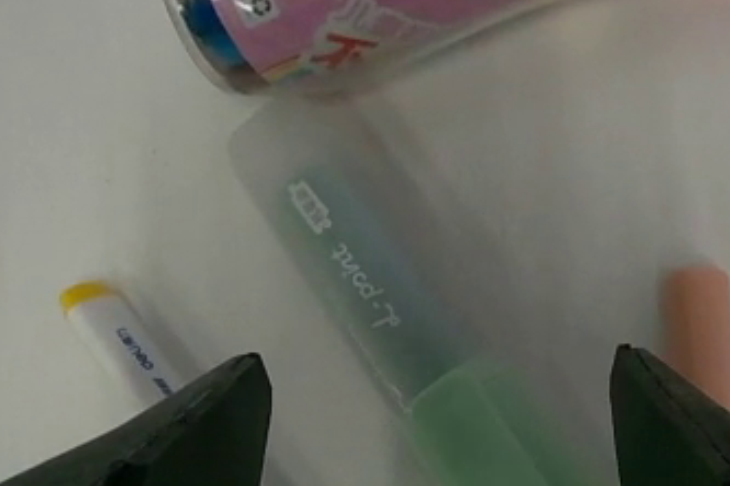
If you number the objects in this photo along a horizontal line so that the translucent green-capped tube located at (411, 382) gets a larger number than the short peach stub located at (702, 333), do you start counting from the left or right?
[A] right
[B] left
[A]
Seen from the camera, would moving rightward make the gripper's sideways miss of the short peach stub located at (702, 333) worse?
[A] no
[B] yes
[A]
